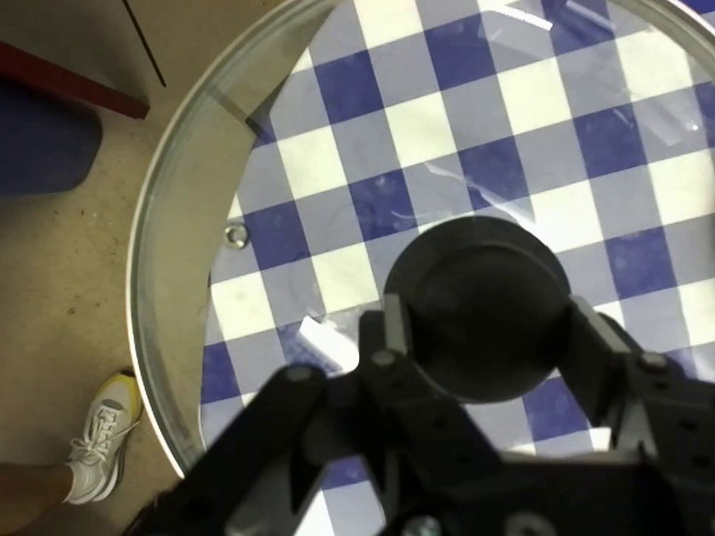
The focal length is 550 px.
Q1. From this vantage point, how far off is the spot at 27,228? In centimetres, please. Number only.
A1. 123.1

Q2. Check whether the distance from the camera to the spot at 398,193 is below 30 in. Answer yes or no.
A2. yes

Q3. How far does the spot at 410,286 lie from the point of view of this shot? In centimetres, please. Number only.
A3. 15.9

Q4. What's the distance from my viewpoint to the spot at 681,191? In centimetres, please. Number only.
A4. 36.5

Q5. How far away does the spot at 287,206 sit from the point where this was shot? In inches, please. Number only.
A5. 16.0

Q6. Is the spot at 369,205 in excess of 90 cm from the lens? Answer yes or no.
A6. no

